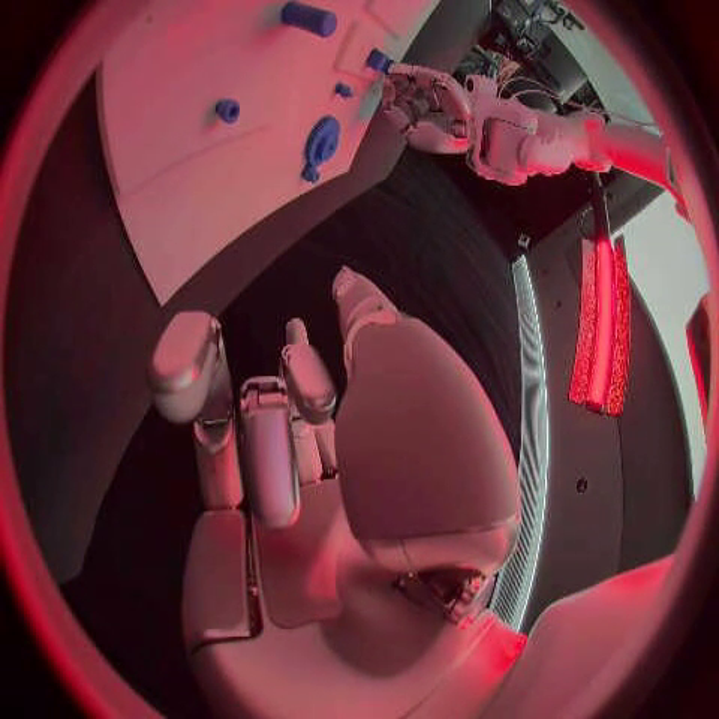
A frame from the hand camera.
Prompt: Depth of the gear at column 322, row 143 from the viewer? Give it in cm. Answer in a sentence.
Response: From where the picture was taken, the gear at column 322, row 143 is about 20.2 cm away.

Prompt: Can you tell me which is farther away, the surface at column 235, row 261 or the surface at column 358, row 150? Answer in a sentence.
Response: From the camera's viewpoint, the farther of the surface at column 235, row 261 and the surface at column 358, row 150 is the surface at column 358, row 150.

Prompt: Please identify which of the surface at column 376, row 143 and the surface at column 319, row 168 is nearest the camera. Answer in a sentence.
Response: Of the surface at column 376, row 143 and the surface at column 319, row 168, the camera is closer to the surface at column 319, row 168.

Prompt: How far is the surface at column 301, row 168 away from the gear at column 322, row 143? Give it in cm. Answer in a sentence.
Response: The direct distance between the surface at column 301, row 168 and the gear at column 322, row 143 works out to 4.2 cm.

